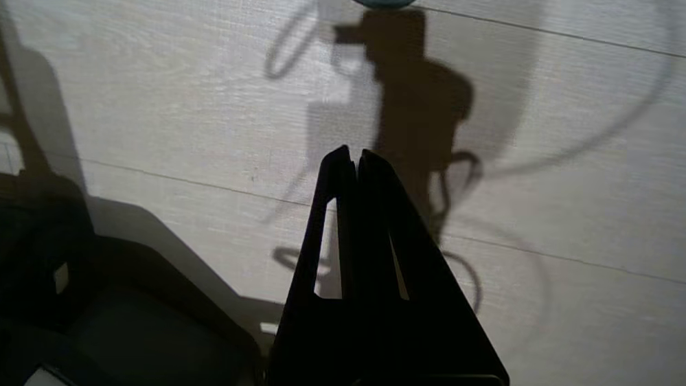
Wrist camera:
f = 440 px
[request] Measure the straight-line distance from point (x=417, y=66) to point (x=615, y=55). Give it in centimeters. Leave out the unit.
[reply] 14
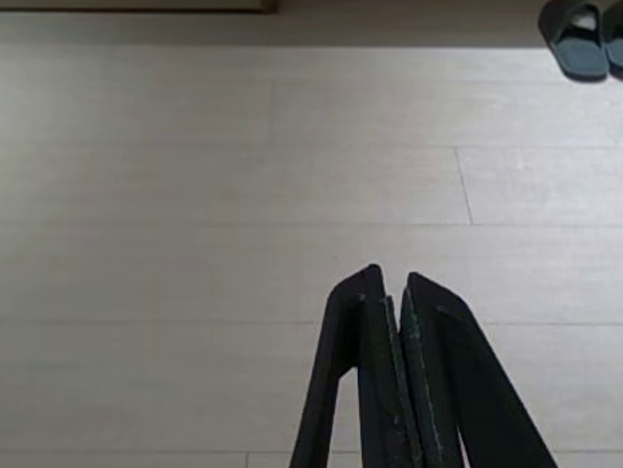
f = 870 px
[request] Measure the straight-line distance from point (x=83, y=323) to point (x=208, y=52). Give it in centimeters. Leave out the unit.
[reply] 68
